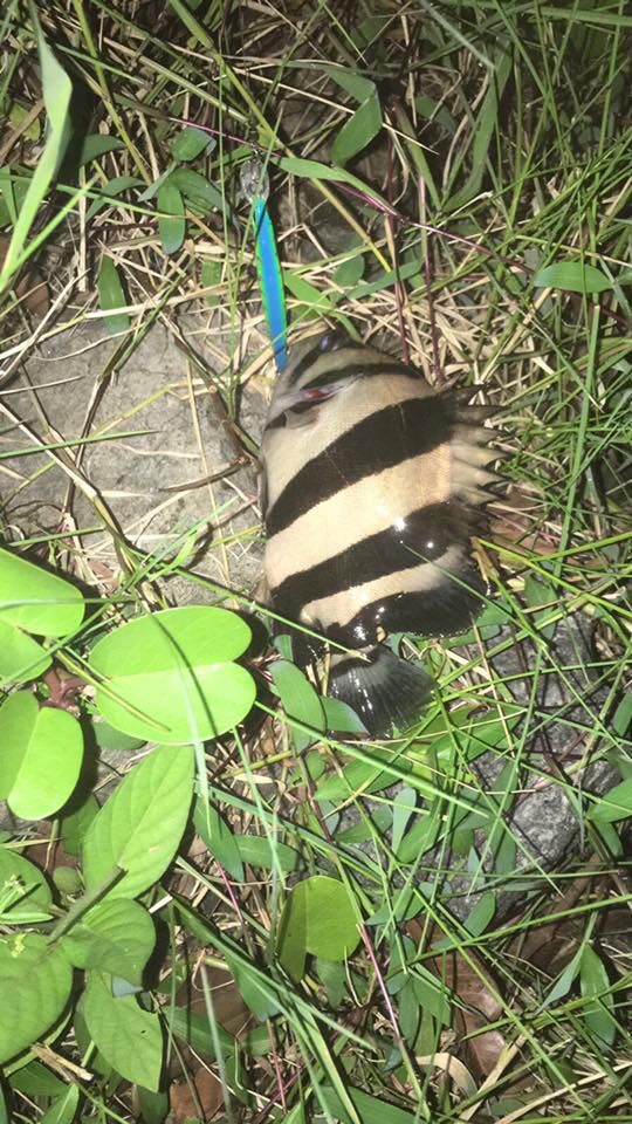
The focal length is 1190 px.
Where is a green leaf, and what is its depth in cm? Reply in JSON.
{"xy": [176, 674], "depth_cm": 38.4}
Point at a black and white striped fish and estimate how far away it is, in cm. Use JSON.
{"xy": [373, 515], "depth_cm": 41.0}
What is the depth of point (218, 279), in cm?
44.6
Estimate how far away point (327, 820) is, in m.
0.435
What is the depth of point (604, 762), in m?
0.437
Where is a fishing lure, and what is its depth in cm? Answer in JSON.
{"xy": [266, 260], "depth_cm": 43.4}
